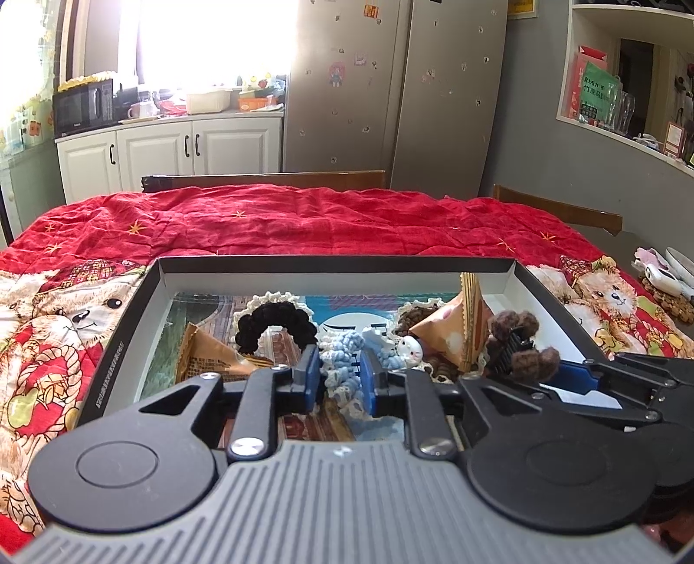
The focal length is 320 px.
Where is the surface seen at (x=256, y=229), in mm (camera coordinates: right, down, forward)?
(-96, -51, 348)

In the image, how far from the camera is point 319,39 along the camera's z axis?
96.4 centimetres

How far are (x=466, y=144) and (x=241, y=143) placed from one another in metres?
1.072

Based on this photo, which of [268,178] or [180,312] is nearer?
[180,312]

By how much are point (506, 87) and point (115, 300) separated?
5.349ft

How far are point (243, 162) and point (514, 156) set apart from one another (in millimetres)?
1301

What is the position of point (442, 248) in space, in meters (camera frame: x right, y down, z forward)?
(0.116, -0.032, 0.365)

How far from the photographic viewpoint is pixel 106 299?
0.224 metres

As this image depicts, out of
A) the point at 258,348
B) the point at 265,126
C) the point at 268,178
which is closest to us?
the point at 258,348

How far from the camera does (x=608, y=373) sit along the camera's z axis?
138 mm

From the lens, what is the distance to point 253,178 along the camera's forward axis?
0.569 m

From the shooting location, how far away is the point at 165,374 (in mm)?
173

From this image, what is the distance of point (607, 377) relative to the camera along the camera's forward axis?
0.139 metres

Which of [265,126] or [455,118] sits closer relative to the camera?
[455,118]

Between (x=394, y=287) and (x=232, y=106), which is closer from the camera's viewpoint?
(x=394, y=287)

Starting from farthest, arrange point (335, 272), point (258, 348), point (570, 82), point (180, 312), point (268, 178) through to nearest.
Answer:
1. point (570, 82)
2. point (268, 178)
3. point (335, 272)
4. point (180, 312)
5. point (258, 348)

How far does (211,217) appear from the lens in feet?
1.192

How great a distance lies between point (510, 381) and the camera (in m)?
0.166

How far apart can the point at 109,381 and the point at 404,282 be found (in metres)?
0.226

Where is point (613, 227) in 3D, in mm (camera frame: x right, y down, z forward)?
(766, -136, 668)

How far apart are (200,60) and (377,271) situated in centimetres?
203.5

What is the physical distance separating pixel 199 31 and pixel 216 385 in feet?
7.200

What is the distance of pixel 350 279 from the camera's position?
256 millimetres
